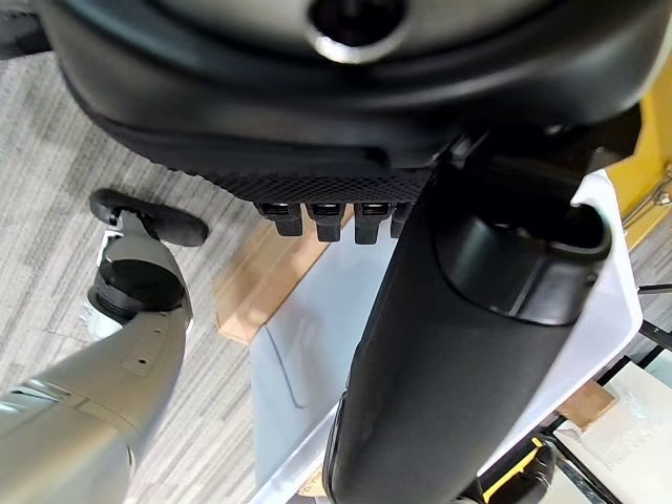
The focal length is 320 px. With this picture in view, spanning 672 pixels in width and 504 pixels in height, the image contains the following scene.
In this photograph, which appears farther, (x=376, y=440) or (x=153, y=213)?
(x=153, y=213)

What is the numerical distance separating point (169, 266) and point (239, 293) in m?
0.195

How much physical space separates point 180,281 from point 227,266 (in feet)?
0.991

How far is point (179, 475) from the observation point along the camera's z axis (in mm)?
930

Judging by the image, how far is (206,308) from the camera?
2.336ft

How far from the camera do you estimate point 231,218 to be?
0.638m

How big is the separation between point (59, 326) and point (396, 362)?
2.812 feet

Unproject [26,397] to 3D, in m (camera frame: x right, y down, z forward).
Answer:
(-0.198, 0.077, 0.190)

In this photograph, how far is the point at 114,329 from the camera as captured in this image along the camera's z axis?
0.312 m

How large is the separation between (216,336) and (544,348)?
80.4cm

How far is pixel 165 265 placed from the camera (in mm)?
377

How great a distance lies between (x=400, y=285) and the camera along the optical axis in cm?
5.7

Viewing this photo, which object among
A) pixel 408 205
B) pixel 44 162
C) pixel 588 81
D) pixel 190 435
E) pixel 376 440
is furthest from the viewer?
pixel 190 435

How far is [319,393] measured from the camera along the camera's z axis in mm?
374

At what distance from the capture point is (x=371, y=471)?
0.239 feet

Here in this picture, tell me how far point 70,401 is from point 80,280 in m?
0.553

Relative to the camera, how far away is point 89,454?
183mm

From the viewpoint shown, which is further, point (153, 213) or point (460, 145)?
point (153, 213)

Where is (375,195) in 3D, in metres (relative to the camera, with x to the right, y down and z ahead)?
(0.006, -0.020, 0.087)

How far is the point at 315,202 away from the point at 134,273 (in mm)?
324

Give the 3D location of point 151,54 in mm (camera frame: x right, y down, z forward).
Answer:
(-26, -28, 40)

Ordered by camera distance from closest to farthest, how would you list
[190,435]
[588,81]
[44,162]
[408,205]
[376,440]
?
[588,81] → [376,440] → [408,205] → [44,162] → [190,435]

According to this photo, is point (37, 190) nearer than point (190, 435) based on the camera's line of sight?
Yes
